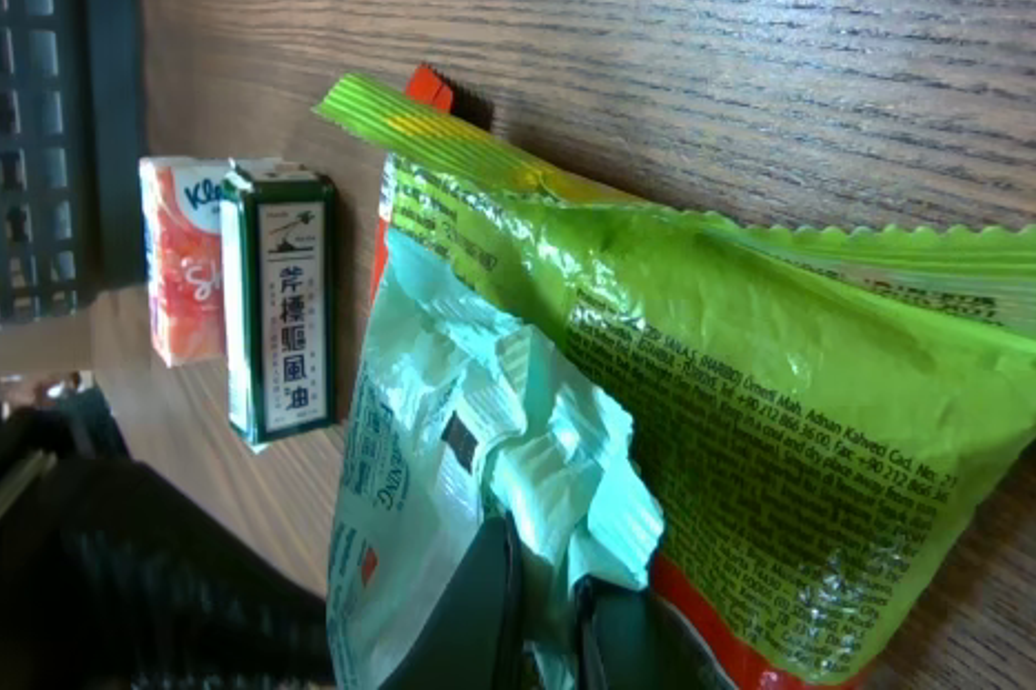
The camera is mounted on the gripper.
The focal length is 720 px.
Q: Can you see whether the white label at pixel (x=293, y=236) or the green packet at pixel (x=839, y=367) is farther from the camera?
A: white label
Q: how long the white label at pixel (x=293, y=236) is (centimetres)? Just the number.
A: 8.1
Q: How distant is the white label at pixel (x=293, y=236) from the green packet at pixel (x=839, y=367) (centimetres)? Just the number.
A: 20.3
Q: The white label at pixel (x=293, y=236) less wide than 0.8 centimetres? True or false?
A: false
